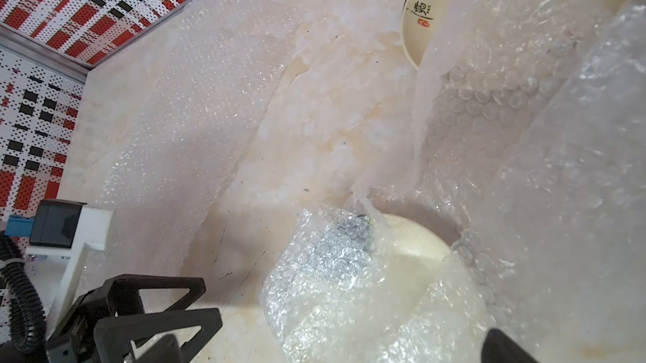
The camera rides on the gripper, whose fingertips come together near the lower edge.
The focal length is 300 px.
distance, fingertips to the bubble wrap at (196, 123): 15.7 in
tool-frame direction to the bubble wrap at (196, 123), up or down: down
